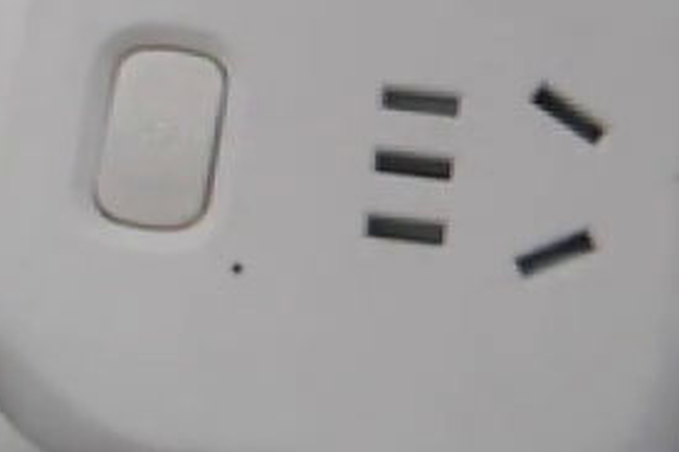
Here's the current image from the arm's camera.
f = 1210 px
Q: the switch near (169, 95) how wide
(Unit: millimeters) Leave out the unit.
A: 10
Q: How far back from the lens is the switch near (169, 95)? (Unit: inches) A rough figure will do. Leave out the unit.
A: 4
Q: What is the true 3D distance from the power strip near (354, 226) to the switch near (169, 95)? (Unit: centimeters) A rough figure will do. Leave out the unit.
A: 2
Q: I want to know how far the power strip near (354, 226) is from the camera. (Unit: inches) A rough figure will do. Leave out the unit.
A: 4
